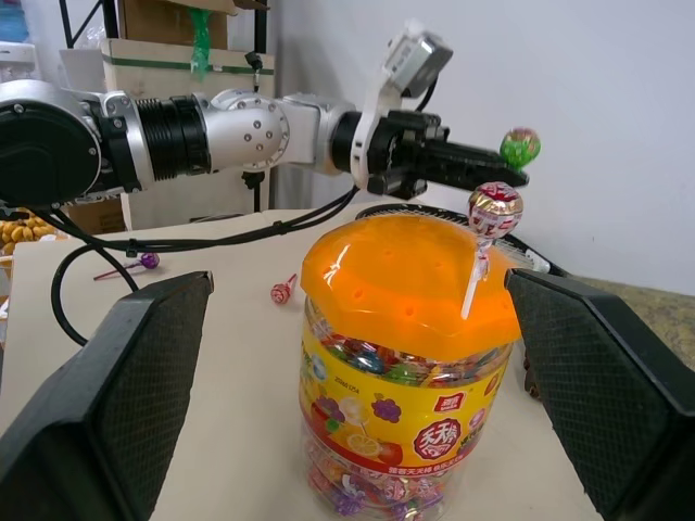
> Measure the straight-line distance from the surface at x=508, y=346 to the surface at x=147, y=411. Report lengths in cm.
~23.7cm
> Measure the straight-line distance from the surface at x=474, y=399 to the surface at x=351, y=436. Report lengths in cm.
~8.2cm
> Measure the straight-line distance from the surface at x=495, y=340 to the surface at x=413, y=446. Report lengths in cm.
~8.7cm
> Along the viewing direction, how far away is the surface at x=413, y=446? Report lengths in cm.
Its depth is about 26.6cm.
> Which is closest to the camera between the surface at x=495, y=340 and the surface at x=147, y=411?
Pretty sure it's the surface at x=147, y=411.
